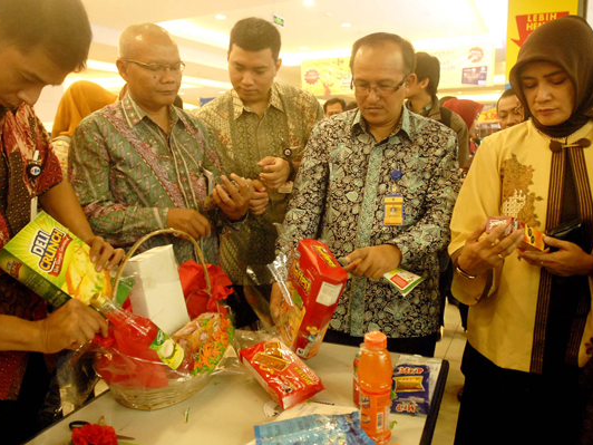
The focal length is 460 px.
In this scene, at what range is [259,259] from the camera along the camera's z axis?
225cm

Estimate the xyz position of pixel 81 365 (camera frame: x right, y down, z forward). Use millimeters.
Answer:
(-545, 362, 1149)

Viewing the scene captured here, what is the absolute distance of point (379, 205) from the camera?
175cm

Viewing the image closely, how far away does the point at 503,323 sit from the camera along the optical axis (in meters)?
1.57

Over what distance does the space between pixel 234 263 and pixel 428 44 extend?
33.0ft

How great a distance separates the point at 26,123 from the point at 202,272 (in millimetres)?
673

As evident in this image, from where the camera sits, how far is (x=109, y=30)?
851cm

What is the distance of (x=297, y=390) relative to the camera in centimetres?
118

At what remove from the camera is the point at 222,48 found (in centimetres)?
1053

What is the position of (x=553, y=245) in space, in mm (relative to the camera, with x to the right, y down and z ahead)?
(772, 70, 1385)

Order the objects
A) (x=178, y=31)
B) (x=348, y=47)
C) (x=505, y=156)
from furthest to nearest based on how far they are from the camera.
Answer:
(x=348, y=47)
(x=178, y=31)
(x=505, y=156)

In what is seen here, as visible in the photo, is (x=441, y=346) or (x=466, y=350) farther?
(x=441, y=346)

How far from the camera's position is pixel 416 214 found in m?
1.74

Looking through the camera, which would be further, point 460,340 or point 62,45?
point 460,340

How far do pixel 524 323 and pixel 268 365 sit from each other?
88cm

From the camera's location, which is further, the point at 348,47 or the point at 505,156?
the point at 348,47

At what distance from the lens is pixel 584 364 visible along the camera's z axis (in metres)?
1.46

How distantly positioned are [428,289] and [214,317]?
91 centimetres

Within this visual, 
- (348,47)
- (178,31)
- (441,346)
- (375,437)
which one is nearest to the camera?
(375,437)

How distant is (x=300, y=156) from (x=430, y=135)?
0.67 metres

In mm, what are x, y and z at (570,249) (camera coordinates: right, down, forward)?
(817, 80, 1377)

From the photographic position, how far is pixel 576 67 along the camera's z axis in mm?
1462

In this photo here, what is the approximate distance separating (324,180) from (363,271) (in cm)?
48
